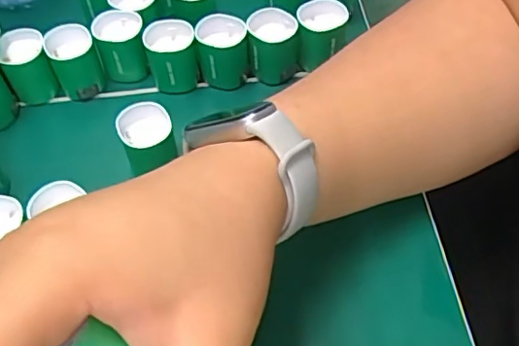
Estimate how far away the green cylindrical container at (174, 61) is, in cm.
34.8
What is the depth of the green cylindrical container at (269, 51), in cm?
34.9
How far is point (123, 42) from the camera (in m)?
0.341
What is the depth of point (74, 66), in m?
0.334
